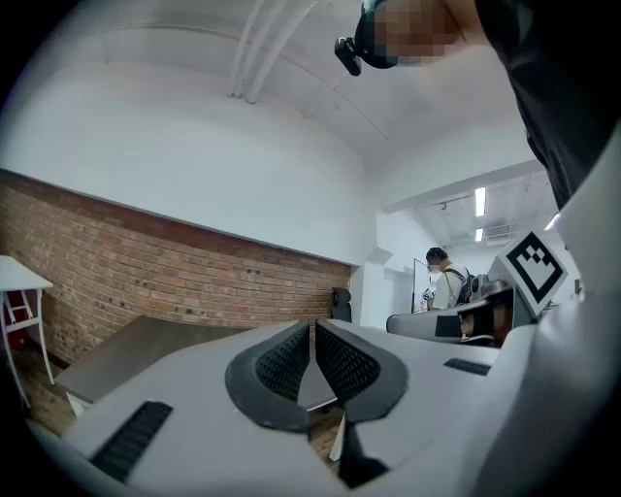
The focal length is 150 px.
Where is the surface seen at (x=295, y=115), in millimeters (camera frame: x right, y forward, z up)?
(-178, 1321, 1478)

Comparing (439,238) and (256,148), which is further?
(439,238)

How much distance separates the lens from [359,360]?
6.3 cm

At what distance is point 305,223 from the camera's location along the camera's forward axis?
1180 mm

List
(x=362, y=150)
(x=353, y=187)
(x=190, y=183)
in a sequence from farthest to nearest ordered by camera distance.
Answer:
(x=362, y=150)
(x=353, y=187)
(x=190, y=183)

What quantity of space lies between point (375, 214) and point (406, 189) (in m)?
0.43

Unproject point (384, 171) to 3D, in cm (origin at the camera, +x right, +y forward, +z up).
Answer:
(91.0, 158.8, 93.8)

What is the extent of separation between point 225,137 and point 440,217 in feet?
12.61

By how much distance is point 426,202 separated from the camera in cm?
127.9

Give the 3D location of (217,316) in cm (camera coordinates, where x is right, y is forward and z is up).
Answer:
(-64.2, 85.1, -48.3)

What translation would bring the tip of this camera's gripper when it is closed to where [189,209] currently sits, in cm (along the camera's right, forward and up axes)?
(-76.1, 63.1, 28.7)

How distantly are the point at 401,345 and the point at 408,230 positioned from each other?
257.2cm

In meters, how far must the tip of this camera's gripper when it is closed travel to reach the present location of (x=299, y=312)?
1.19

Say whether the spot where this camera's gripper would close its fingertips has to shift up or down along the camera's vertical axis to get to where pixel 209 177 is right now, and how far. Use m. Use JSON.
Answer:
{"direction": "up", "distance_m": 0.525}

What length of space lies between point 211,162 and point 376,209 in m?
1.55

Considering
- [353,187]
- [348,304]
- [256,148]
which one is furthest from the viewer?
[353,187]

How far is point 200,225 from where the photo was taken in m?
0.78

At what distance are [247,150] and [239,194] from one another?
1.326ft

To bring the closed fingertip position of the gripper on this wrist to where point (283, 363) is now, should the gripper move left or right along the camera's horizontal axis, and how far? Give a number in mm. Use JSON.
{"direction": "left", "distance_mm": 24}

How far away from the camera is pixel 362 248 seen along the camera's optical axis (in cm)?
148.3

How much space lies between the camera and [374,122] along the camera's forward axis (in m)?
1.39

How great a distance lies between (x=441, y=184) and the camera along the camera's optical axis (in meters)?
1.03

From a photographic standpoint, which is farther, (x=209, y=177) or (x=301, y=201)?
(x=301, y=201)

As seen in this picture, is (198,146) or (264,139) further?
(264,139)

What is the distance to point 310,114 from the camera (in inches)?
53.18

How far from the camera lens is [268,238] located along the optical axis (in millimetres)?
1004

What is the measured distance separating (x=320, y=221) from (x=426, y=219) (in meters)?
2.86
